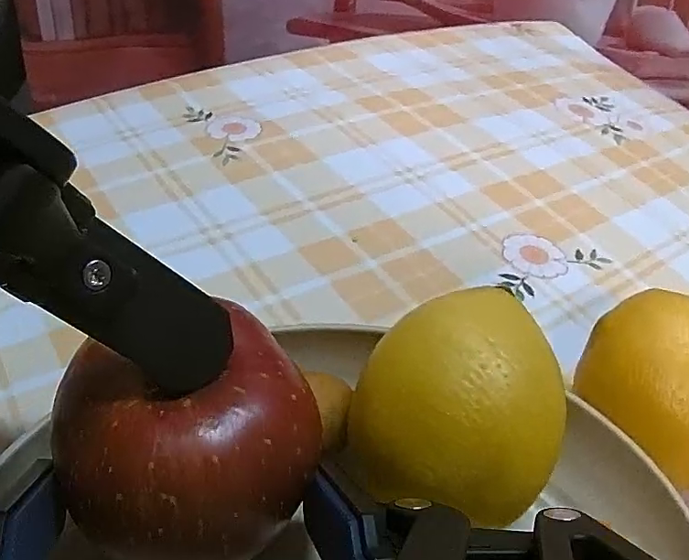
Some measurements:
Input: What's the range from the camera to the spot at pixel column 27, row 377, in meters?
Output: around 0.210 meters
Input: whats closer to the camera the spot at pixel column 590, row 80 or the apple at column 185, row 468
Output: the apple at column 185, row 468
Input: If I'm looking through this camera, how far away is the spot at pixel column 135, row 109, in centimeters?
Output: around 36.4 centimeters
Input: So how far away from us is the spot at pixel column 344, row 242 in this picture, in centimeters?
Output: around 28.4 centimeters
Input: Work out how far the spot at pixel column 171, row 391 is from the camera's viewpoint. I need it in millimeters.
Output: around 115 millimeters
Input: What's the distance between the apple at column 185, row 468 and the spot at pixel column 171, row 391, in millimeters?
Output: around 14 millimeters
